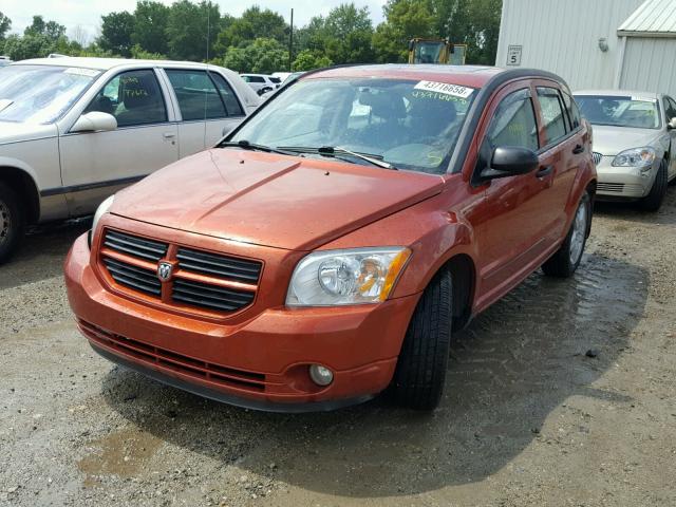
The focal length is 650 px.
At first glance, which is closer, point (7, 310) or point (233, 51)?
point (7, 310)

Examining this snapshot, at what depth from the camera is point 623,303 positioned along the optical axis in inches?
204

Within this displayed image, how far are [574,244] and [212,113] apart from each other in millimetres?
3917

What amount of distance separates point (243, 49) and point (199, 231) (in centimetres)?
5852

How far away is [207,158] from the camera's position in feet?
12.7

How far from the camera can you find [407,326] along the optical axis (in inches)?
113

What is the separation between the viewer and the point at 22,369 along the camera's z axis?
12.1 ft

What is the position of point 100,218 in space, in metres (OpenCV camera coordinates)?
(-1.17, -0.17, 3.22)

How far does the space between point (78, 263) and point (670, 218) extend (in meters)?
7.66

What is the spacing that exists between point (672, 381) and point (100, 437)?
3190 millimetres

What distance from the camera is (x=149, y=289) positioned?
2.94 metres

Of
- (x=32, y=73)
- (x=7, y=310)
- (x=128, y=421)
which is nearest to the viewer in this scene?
(x=128, y=421)

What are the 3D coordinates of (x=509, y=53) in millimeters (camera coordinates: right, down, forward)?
(5235, -6105, 19875)

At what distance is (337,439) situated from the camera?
3.10m

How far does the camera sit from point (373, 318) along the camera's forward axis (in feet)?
8.84

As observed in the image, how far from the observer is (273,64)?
55.4 metres

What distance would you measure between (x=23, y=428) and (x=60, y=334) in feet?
3.86

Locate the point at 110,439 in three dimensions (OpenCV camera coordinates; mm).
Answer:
(-1055, 864, 3020)

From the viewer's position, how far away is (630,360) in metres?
4.12

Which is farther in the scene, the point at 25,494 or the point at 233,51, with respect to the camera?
the point at 233,51

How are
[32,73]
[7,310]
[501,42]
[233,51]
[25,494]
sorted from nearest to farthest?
[25,494] < [7,310] < [32,73] < [501,42] < [233,51]

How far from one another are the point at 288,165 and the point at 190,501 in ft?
5.90

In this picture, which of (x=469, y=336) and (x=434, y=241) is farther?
(x=469, y=336)
